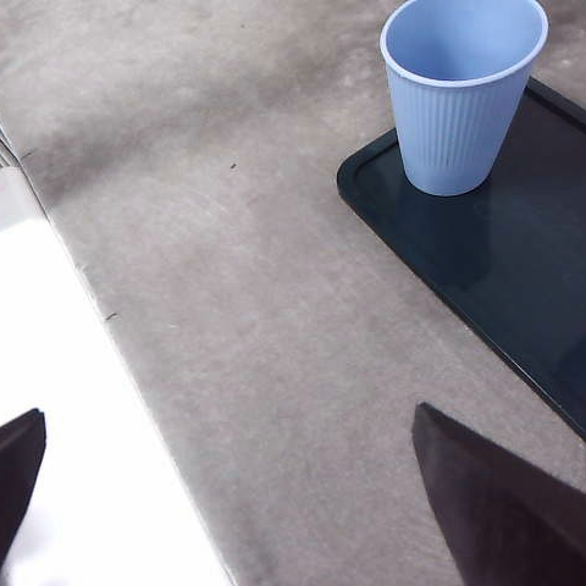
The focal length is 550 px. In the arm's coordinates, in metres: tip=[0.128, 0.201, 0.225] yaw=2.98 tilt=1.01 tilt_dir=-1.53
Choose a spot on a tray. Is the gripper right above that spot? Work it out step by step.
Tray: pixel (513, 269)
Where the gripper would land: (347, 567)
Offset right in the picture ~ 0.120 m
Offset up in the picture ~ 0.159 m
Picture right, in the arm's axes = (cos(yaw), sin(yaw)) = (cos(2.98), sin(2.98)) = (-0.987, 0.161)
Picture up, in the arm's axes = (-sin(yaw), cos(yaw)) = (-0.161, -0.987)
Move = offset right * picture right + offset up * picture up = 0.120 * (-0.987, 0.161) + 0.159 * (-0.161, -0.987) = (-0.144, -0.138) m
New position = tip + move = (0.128, 0.201) + (-0.144, -0.138) = (-0.016, 0.063) m
Distance to move = sqrt((-0.144)**2 + (-0.138)**2) = 0.199 m
Lined up (within 0.02 m)? 0.199 >= 0.02, so no
